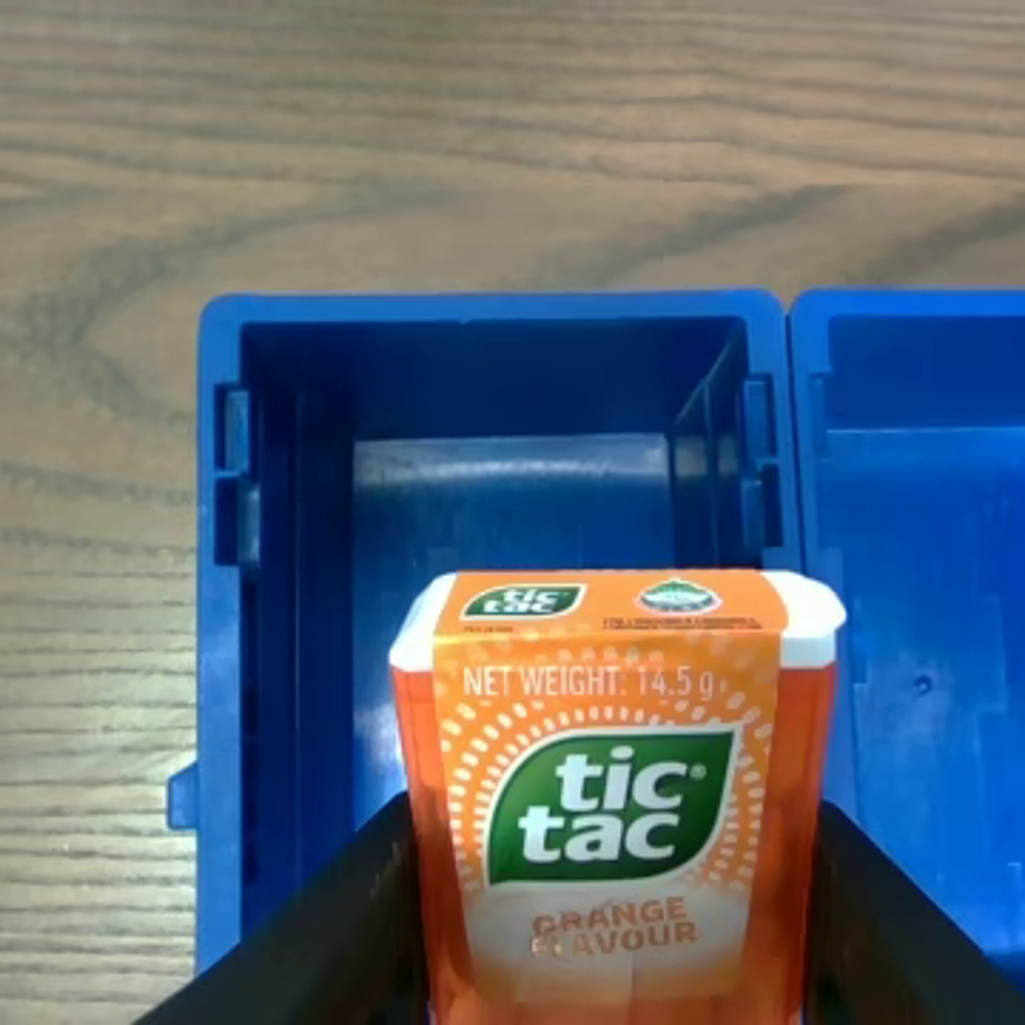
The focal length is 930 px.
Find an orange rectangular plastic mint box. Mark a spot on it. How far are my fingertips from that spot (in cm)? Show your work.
Where the fingertips would meet: pixel (600, 856), depth ~ 9.6 cm
Orange rectangular plastic mint box: pixel (613, 696), depth ~ 7.6 cm
Ahead = object depth - fingertip depth = 7.6 - 9.6 = -2.0 cm
Right of the fingertips ~ 0.1 cm
Down from the fingertips ~ -2.1 cm
Distance = sqrt(ahead**2 + right**2 + down**2) = sqrt((-2.0)**2 + 0.1**2 + (-2.1)**2) = 2.9 cm
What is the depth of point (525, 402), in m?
0.201
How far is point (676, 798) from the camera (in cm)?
7.8
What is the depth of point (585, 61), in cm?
25.1
